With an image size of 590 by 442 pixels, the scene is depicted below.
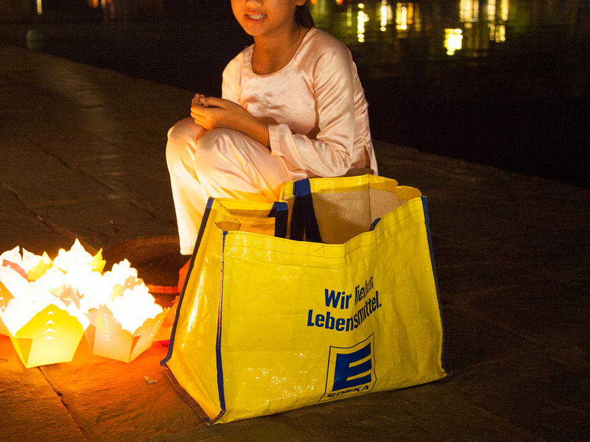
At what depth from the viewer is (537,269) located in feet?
10.8

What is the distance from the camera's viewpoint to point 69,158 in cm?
512

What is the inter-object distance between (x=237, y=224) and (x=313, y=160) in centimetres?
42

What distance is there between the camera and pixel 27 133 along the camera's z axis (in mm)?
5857

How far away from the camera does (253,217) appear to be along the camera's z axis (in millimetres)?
2167

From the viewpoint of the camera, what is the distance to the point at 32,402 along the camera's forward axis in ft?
7.17

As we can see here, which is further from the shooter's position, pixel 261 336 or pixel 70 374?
pixel 70 374

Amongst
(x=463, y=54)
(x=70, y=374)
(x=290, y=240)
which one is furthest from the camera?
(x=463, y=54)

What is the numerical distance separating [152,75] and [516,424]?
388 inches

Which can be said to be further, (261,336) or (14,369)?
(14,369)

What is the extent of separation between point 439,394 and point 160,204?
86.8 inches

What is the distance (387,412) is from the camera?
220 cm

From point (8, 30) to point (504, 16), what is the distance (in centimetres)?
1414

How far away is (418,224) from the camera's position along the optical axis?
220cm

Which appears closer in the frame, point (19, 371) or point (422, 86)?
point (19, 371)

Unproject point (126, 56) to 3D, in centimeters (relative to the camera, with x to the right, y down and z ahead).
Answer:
(-296, -290, 1366)

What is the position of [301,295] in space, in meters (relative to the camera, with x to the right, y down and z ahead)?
(0.01, 0.19, 2.01)

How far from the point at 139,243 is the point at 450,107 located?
238 inches

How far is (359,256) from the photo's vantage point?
6.79 feet

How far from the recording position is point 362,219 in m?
2.31

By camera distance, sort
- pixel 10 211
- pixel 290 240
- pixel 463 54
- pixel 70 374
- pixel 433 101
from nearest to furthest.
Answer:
pixel 290 240, pixel 70 374, pixel 10 211, pixel 433 101, pixel 463 54

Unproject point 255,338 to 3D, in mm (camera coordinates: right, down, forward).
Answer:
(-101, 294, 1995)

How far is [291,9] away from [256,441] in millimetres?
1264
